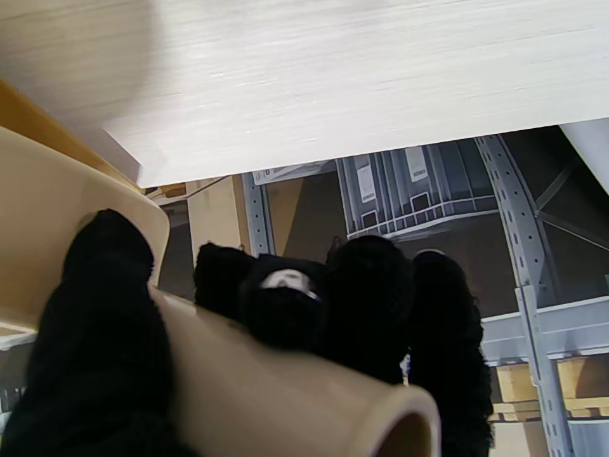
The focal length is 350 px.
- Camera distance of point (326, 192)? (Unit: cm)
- roughly 48.3cm
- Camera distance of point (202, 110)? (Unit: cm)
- roughly 23.8cm
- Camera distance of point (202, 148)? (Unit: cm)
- roughly 28.1cm
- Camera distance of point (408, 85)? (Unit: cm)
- roughly 24.4cm
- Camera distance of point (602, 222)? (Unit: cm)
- roughly 44.1cm
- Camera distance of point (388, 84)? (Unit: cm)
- roughly 24.0cm
